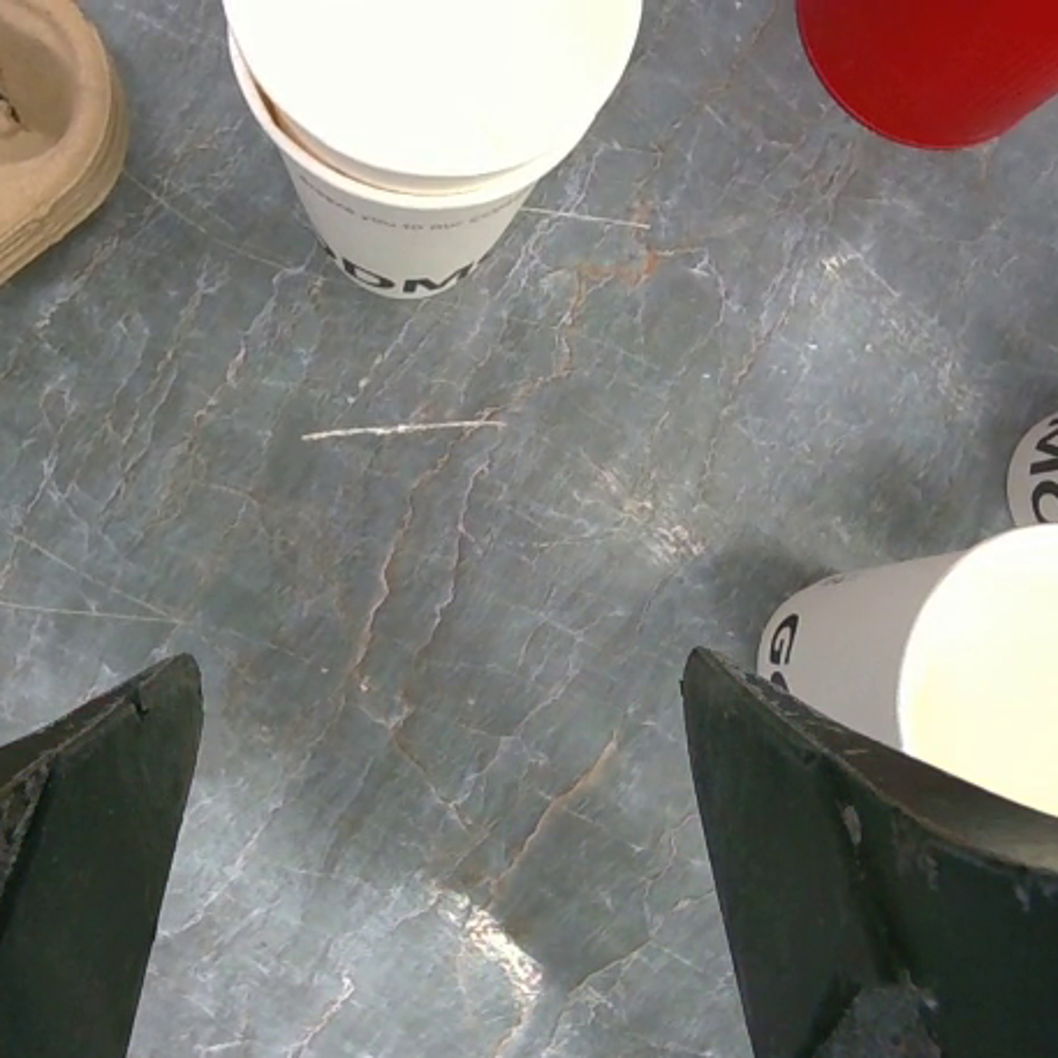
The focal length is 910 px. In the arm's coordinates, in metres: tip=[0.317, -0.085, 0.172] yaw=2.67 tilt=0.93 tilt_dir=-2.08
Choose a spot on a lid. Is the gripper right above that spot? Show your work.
Lid: at (415, 86)
Spot straight below the gripper: (420, 638)
Offset right in the image ≈ -0.003 m
Offset up in the image ≈ 0.118 m
Image right, in the arm's axes = (cos(yaw), sin(yaw)) = (cos(2.67), sin(2.67)) = (-0.891, 0.454)
Image up, in the arm's axes = (-sin(yaw), cos(yaw)) = (-0.454, -0.891)
Move = offset right × image right + offset up × image up = -0.003 × (-0.891, 0.454) + 0.118 × (-0.454, -0.891) = (-0.051, -0.106) m
Target = tip + move = (0.317, -0.085) + (-0.051, -0.106) = (0.266, -0.191) m
Length of the move = √((-0.051)² + (-0.106)²) = 0.118 m
Lined up (within 0.02 m)? 0.118 ≥ 0.02, so no
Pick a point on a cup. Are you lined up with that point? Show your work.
Cup: at (1005, 660)
Spot straight below the gripper: (420, 638)
Offset right in the image ≈ 0.138 m
Offset up in the image ≈ -0.002 m
Image right, in the arm's axes = (cos(yaw), sin(yaw)) = (cos(2.67), sin(2.67)) = (-0.891, 0.454)
Image up, in the arm's axes = (-sin(yaw), cos(yaw)) = (-0.454, -0.891)
Move = offset right × image right + offset up × image up = 0.138 × (-0.891, 0.454) + (-0.002) × (-0.454, -0.891) = (-0.122, 0.064) m
Target = tip + move = (0.317, -0.085) + (-0.122, 0.064) = (0.195, -0.021) m
Length of the move = √((-0.122)² + 0.064²) = 0.138 m
Lined up (within 0.02 m)? 0.138 ≥ 0.02, so no
